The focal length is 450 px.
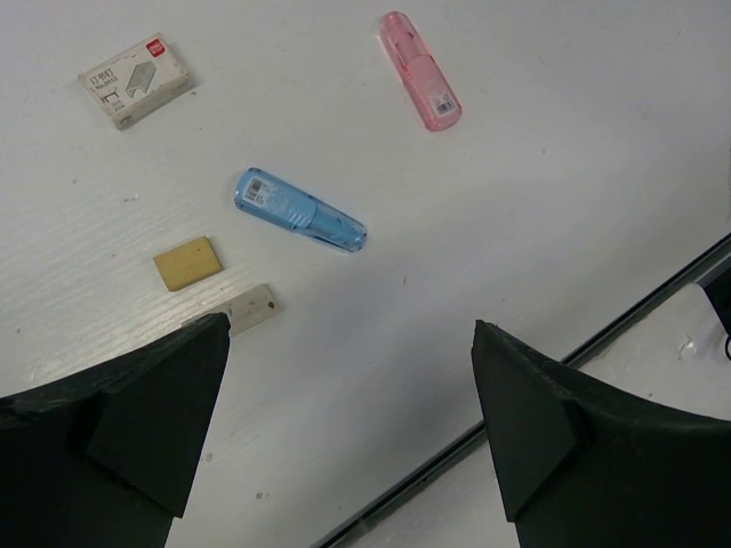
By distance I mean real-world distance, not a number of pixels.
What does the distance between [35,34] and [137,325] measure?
17.9 cm

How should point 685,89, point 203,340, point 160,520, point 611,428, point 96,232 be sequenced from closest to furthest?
point 611,428
point 160,520
point 203,340
point 96,232
point 685,89

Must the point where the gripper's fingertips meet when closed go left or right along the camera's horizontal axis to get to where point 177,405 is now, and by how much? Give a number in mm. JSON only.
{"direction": "left", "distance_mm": 41}

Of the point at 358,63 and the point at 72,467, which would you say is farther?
the point at 358,63

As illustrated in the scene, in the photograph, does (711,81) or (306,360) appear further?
(711,81)

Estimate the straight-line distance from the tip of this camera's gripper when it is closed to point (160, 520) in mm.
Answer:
74

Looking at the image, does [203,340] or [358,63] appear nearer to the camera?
[203,340]

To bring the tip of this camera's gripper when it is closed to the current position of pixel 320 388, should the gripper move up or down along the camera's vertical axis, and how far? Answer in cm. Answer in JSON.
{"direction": "down", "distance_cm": 5.3}

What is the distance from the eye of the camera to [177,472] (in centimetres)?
11.2

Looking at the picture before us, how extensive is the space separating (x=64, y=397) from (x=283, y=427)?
0.687 ft

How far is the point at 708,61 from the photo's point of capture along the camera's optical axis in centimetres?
36.9

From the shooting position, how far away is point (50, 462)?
0.222ft

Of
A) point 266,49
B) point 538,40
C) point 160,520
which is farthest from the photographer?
point 538,40

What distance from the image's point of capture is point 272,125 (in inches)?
11.24

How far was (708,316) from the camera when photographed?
0.346m

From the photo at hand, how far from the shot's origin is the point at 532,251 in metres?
0.321

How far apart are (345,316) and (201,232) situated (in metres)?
0.103

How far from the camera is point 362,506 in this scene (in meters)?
0.283

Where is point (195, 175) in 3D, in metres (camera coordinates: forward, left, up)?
(0.273, 0.104, 0.063)

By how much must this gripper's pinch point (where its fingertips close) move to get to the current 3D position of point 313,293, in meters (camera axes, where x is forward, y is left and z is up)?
(0.135, 0.027, 0.007)

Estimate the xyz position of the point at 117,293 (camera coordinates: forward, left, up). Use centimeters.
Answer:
(25.9, 14.4, -0.9)

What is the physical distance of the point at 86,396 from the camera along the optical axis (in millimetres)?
79

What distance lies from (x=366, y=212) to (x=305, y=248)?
0.046 m

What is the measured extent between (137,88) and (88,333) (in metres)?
0.144

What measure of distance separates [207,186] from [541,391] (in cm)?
24.1

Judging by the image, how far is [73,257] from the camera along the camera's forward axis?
0.836ft

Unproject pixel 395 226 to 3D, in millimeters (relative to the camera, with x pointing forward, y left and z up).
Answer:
(299, -20, 34)
